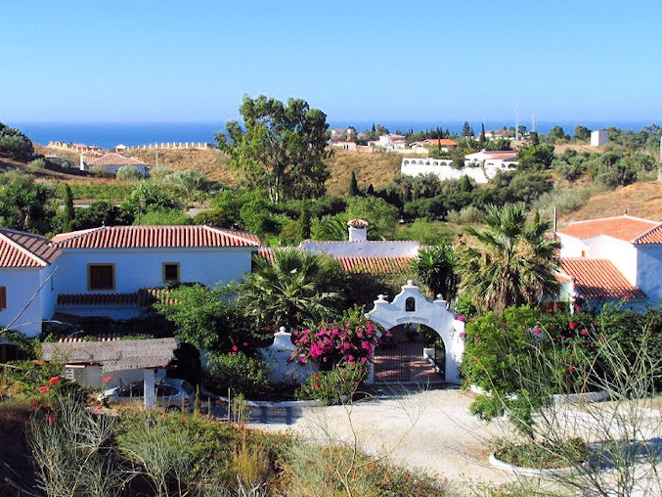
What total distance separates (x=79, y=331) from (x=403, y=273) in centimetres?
933

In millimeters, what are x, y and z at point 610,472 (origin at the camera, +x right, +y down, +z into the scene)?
(2812, 2248, 8174)

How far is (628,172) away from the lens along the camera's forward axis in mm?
65300

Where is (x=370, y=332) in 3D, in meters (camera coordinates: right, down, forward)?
(0.93, 2.00, 19.19)

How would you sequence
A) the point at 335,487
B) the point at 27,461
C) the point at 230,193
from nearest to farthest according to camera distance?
the point at 335,487, the point at 27,461, the point at 230,193

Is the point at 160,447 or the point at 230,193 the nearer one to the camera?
the point at 160,447

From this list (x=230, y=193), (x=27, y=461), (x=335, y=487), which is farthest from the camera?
(x=230, y=193)

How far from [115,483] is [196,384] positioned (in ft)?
23.7

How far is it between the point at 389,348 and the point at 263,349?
182 inches

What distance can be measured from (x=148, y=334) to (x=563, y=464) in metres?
14.1

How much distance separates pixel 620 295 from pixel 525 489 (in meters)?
15.7

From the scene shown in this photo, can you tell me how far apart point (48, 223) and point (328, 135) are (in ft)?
87.0

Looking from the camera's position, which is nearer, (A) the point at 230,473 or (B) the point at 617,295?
(A) the point at 230,473

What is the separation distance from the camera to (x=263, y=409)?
1801 centimetres

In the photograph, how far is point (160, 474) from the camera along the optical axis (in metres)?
11.5

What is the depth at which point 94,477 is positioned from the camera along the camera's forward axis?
10.8 meters

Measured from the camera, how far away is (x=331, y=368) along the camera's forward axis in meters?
19.3

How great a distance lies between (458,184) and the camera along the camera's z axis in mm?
71289

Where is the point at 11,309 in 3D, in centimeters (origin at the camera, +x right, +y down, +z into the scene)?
(-810, 155, 1993)

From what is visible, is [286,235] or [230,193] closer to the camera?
[286,235]

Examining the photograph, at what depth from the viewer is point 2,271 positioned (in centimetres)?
1987

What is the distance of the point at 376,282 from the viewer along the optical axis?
23.2 meters

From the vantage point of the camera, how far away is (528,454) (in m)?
8.89
